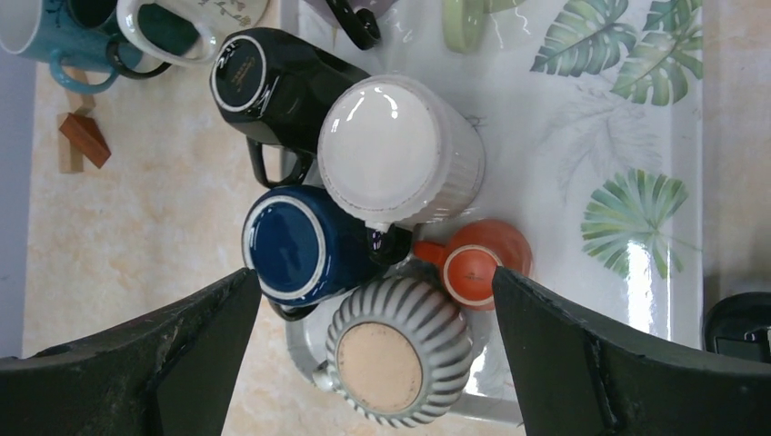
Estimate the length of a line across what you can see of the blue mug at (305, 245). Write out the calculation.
Physical span ≈ 8.2 cm
Edge pixels: (274, 189), (333, 295)
Span in the image = √((333 − 274)² + (295 − 189)²) = 121 px
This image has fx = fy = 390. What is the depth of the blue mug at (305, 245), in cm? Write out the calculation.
Depth = focal length × physical span / span in the image = 390 × 8.2 / 121 = 26.4 cm
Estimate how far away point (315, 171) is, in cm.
35.4
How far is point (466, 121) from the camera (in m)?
0.278
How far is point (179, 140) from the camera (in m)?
0.430
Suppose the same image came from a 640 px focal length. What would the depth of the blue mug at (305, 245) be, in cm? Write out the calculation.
Depth = focal length × physical span / span in the image = 640 × 8.2 / 121 = 43.4 cm
